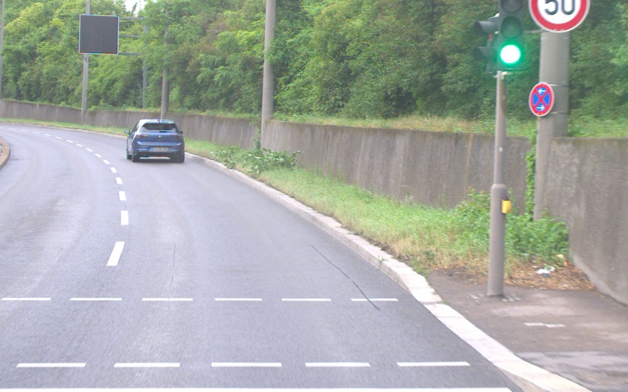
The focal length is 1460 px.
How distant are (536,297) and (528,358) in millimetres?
3868

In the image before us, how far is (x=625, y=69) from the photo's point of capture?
20261 millimetres

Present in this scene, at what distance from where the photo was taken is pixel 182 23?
7483 centimetres

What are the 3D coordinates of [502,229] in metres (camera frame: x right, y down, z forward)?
(2.30, 0.41, 17.79)

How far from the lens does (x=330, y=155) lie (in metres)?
35.9

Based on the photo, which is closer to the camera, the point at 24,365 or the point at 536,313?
the point at 24,365

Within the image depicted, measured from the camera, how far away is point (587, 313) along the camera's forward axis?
13.9m

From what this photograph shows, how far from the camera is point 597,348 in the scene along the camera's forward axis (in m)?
11.6

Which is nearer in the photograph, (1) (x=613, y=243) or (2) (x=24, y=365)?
(2) (x=24, y=365)

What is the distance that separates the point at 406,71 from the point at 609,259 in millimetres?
13765

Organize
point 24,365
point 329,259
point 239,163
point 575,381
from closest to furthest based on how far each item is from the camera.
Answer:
point 575,381 < point 24,365 < point 329,259 < point 239,163

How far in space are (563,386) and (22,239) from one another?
13.3m

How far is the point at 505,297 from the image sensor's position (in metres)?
14.9

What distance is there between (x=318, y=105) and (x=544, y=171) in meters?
26.7

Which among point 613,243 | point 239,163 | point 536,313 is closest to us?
point 536,313

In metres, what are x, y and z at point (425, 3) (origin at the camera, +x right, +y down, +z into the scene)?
(2.06, -3.53, 26.87)

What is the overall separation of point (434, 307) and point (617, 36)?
29.8 ft

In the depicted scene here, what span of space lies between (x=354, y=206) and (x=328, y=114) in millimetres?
15872

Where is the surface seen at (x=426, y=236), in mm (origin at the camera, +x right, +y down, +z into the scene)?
(1477, 523, 19143)

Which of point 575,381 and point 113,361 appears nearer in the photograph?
point 575,381

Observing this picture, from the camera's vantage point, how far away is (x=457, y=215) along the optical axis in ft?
67.6

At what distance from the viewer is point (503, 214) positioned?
1768 centimetres

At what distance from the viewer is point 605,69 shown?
20293 mm
